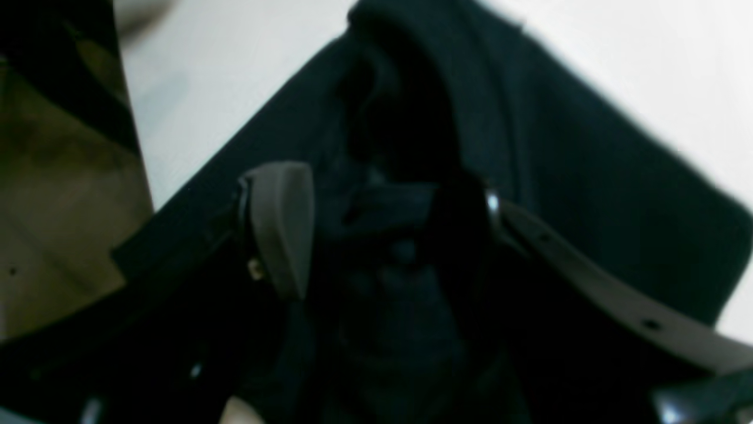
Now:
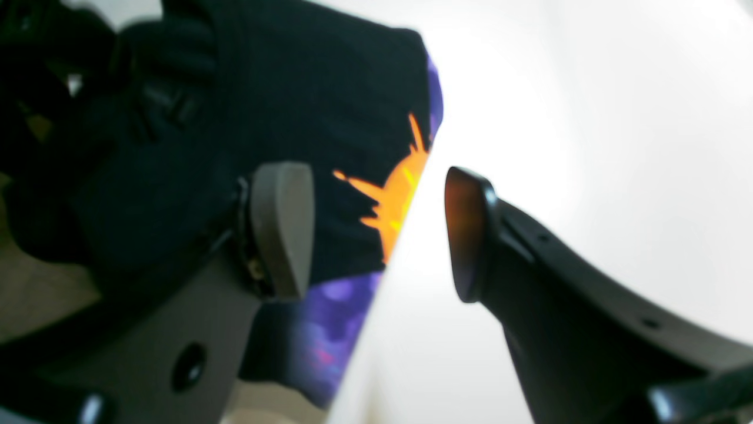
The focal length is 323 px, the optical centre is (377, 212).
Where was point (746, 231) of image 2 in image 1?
out of view
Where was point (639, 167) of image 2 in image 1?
out of view
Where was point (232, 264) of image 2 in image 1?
on the gripper
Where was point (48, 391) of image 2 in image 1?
on the gripper
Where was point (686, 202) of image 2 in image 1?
out of view
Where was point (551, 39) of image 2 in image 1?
[728, 40]
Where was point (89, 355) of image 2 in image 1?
on the gripper
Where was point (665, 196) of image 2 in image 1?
out of view
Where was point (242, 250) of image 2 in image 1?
on the gripper
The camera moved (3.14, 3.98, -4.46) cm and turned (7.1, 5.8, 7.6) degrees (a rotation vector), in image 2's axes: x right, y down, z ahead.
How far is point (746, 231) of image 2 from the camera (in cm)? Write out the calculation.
In image 1: out of view, so can't triangulate
Depth ~ 21.0 cm
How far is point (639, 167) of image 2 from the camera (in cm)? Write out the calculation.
In image 1: out of view, so can't triangulate
Depth ~ 22.6 cm
